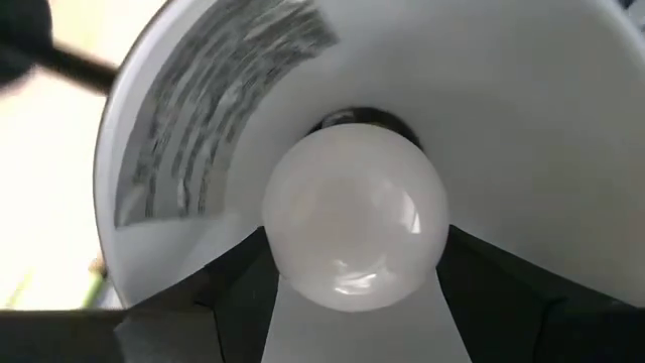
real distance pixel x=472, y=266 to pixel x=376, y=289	2.6 cm
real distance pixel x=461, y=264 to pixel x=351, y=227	3.0 cm
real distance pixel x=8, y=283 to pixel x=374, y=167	40.1 cm
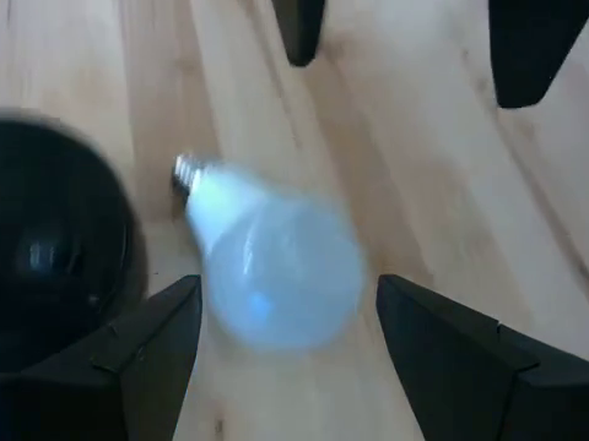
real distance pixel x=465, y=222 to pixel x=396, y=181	4.0 cm
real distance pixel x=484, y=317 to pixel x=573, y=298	15.9 cm
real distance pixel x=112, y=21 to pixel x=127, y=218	15.7 cm
